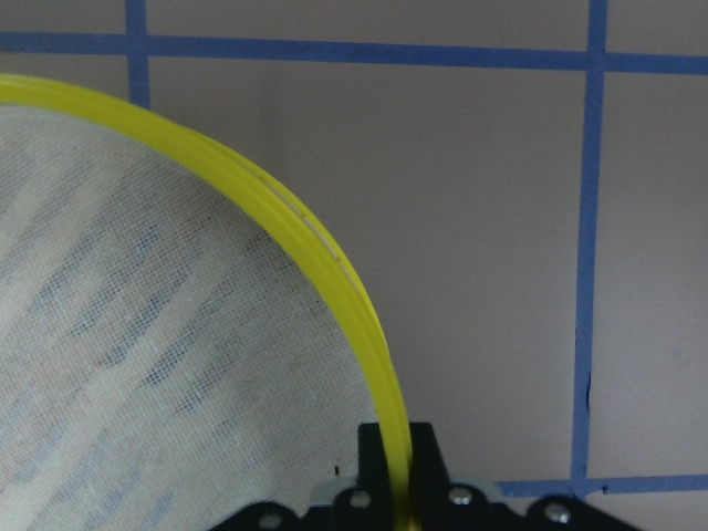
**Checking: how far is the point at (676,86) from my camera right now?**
Roughly 27.2 cm.

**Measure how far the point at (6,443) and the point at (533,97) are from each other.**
Roughly 27.0 cm.

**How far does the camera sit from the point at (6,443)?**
Roughly 16.0 cm.

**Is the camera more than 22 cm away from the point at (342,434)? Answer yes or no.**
No.

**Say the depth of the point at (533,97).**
Roughly 26.7 cm.

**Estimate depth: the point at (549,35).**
Roughly 26.4 cm.

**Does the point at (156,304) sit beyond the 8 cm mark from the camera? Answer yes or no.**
Yes.

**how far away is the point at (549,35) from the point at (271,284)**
Roughly 20.7 cm.

